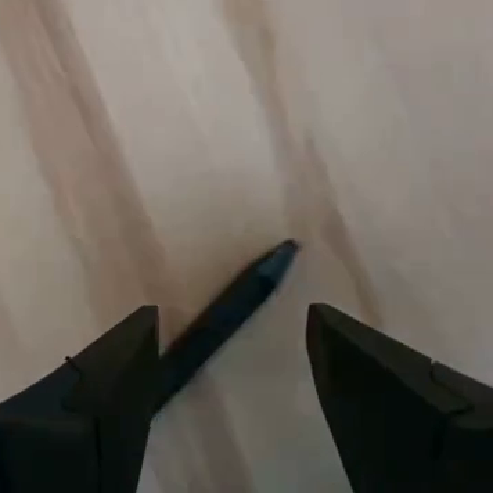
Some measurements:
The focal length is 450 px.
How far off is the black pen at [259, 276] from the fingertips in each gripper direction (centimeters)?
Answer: Right by 0.8 cm / up by 0.8 cm / forward by 1.0 cm.
